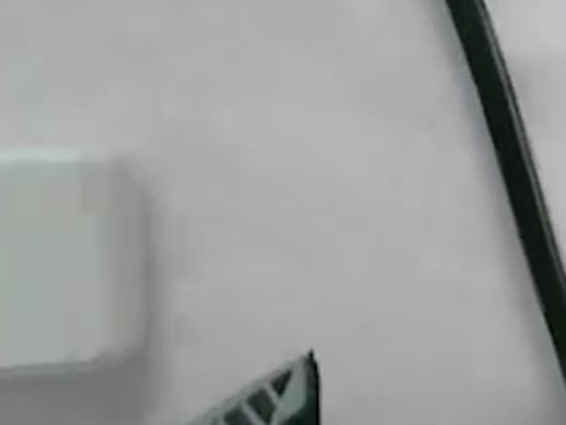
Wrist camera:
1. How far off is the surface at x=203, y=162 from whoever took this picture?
Around 13.5 cm.
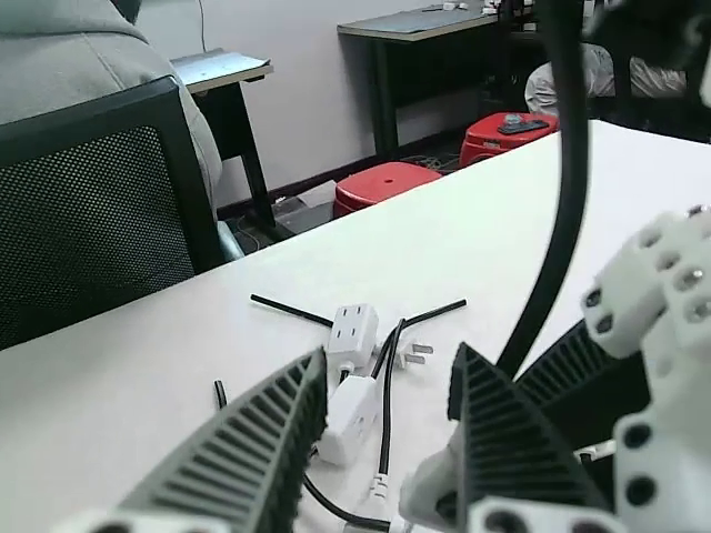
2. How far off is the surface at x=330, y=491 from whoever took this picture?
Around 26.1 cm.
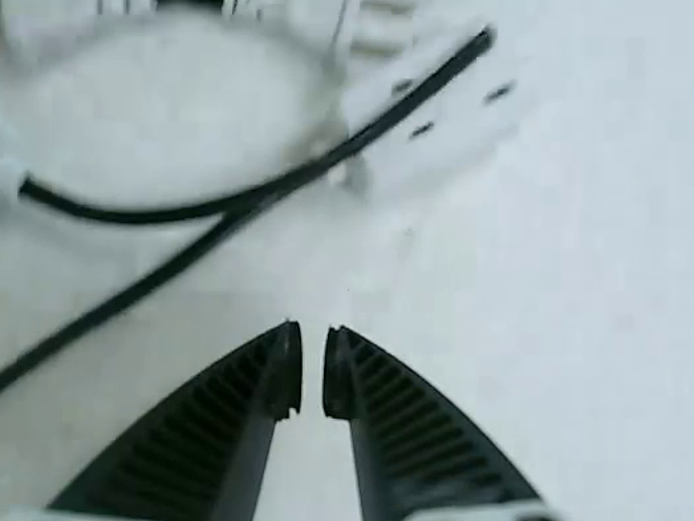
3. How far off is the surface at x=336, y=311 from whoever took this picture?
Around 16.2 cm.
